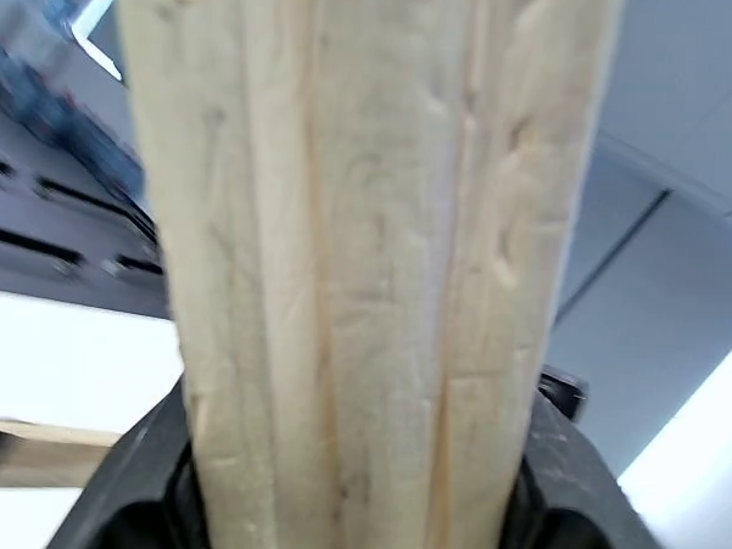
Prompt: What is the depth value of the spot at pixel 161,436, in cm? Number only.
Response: 5.9

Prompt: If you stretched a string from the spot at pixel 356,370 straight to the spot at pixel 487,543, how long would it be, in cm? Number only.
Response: 3.8

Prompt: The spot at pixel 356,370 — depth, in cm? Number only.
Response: 5.1

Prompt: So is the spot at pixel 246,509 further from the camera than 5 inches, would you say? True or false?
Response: False.

